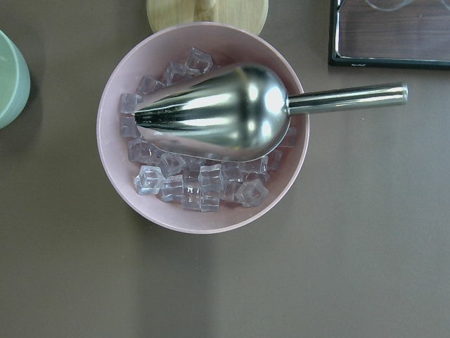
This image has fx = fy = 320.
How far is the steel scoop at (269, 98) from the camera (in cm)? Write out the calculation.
Actual size ≈ 6.9 cm
Edge pixels: (258, 65), (282, 138)
Size in pixels = √((282 − 258)² + (138 − 65)²) = 77 px
Distance = focal length × actual size / size in pixels = 320 × 6.9 / 77 = 28.7 cm
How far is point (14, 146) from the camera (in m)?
0.41
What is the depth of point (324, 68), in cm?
40.0
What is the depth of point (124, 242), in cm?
40.1
